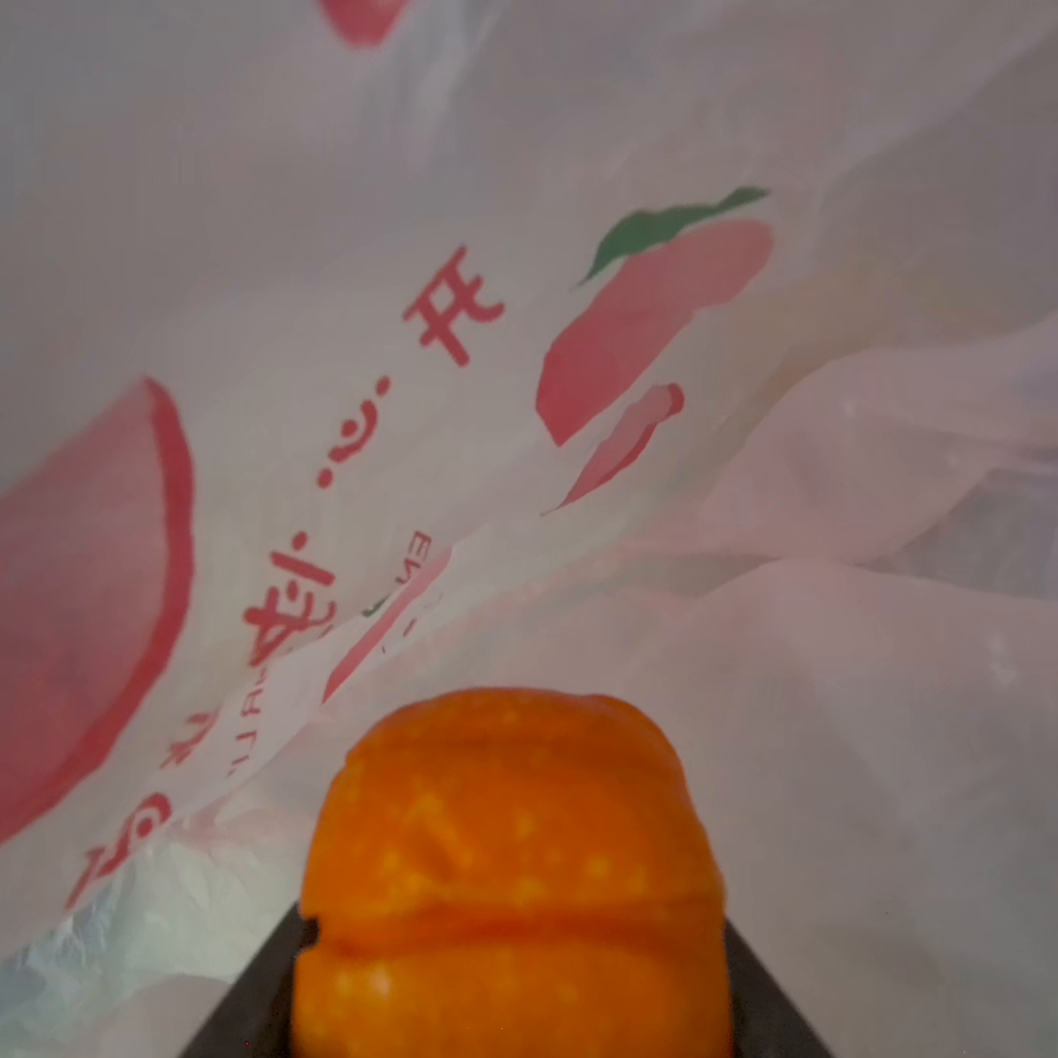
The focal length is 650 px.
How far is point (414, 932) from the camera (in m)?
0.071
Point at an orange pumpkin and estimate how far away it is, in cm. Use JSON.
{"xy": [510, 979], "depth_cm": 6.8}
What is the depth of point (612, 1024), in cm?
6.7
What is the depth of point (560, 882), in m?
0.072
